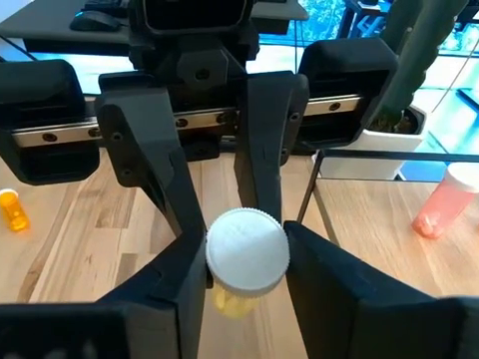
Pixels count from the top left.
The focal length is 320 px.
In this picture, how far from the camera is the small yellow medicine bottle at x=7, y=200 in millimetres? 424 mm
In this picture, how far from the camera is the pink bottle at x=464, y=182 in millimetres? 228 mm
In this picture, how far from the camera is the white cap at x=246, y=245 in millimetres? 98 mm
